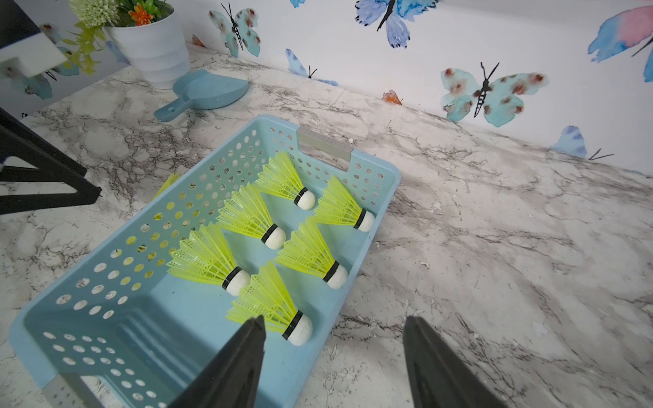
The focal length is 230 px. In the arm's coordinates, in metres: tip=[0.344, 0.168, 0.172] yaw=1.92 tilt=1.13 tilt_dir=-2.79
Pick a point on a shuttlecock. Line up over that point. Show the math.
Shuttlecock: pixel (264, 298)
Where the gripper would land: (326, 369)
Gap right in the image ~ -0.065 m
Gap up in the image ~ 0.052 m
Image right, in the arm's axes = (cos(yaw), sin(yaw)) = (cos(1.92), sin(1.92)) = (-0.342, 0.940)
Image up, in the arm's axes = (-sin(yaw), cos(yaw)) = (-0.940, -0.342)
Move = gap right * image right + gap up * image up = -0.065 * (-0.342, 0.940) + 0.052 * (-0.940, -0.342) = (-0.027, -0.079) m
New position = tip + move = (0.344, 0.168) + (-0.027, -0.079) = (0.317, 0.089) m
Length of the move = sqrt((-0.027)**2 + (-0.079)**2) = 0.083 m
Already lined up (within 0.02 m)? 0.083 >= 0.02, so no
